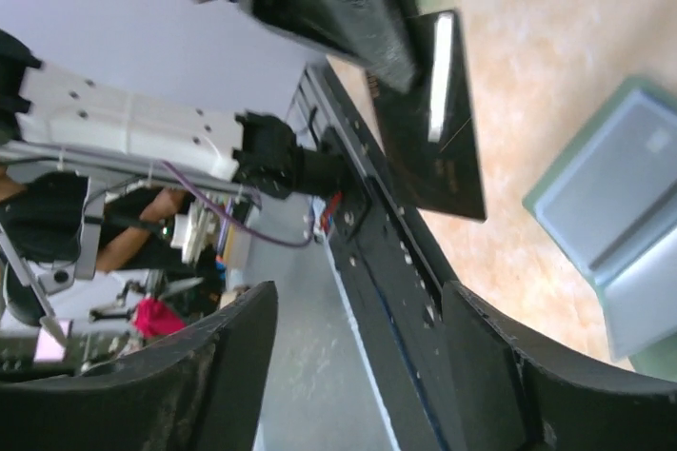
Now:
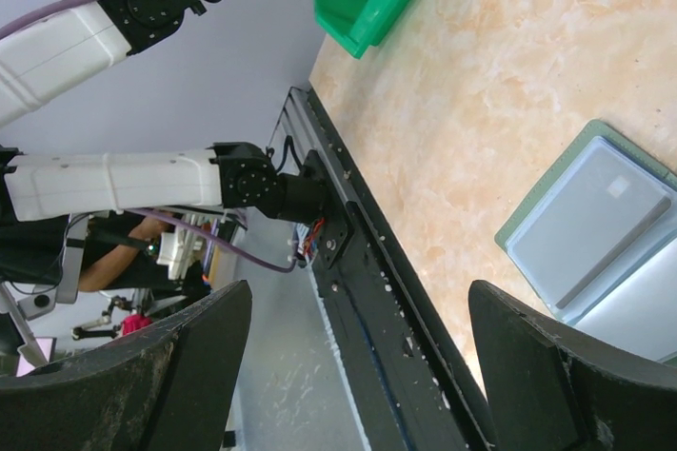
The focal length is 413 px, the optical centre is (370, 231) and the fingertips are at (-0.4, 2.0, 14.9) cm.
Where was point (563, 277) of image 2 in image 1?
[596, 237]
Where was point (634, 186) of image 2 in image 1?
[675, 141]
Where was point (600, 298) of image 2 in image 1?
[636, 257]
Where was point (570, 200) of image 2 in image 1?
[605, 158]
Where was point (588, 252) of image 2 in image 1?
[624, 211]
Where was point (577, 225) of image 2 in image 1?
[612, 184]
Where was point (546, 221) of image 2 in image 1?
[578, 181]
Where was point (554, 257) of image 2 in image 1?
[586, 218]
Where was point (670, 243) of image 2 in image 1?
out of view
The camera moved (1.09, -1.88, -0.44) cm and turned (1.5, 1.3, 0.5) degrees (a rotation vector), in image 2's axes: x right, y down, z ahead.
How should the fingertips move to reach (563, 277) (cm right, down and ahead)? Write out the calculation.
Same point in image 1: (596, 237)
Lens distortion: small
With the camera's turn undone = (596, 237) rotated by (-1.5, -1.3, -0.5) degrees = (584, 246)
Shift in y = 246 - 277 = -31 px
Pixels from centre = 246 - 231 = 15 px
Depth = (focal length · move down - pixels from centre · move ahead) / shift = (413 · (-1.88) - 15 · (-0.44)) / (-31) = (-776.44 - (-6.6)) / (-31) = -769.84 / (-31) = 24.8 cm
Right of the camera = (x - centre x) · depth / focal length = (563 - 370) · 24.8 / 413 = 11.6 cm
Down from the camera = (y - centre y) · depth / focal length = (277 - 231) · 24.8 / 413 = 2.8 cm
Offset = (right, down, depth) - fingertips = (11.6, 2.8, 24.8) - (-0.4, 2.0, 14.9) = (12.0, 0.8, 9.9) cm
If I closed now, would that point be between the fingertips? no
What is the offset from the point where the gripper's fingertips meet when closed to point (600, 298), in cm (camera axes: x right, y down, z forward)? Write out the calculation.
Same point in image 1: (636, 257)
Lens distortion: small
With the camera's turn undone = (636, 257) rotated by (-1.5, -1.3, -0.5) degrees = (624, 265)
Shift in y = 265 - 298 = -33 px
Pixels from centre = 265 - 231 = 34 px
Depth = (focal length · move down - pixels from centre · move ahead) / shift = (413 · (-1.88) - 34 · (-0.44)) / (-33) = (-776.44 - (-14.96)) / (-33) = -761.48 / (-33) = 23.1 cm
Right of the camera = (x - centre x) · depth / focal length = (600 - 370) · 23.1 / 413 = 12.9 cm
Down from the camera = (y - centre y) · depth / focal length = (298 - 231) · 23.1 / 413 = 3.7 cm
Offset = (right, down, depth) - fingertips = (12.9, 3.7, 23.1) - (-0.4, 2.0, 14.9) = (13.3, 1.7, 8.2) cm
If I closed now, would that point be between the fingertips? no
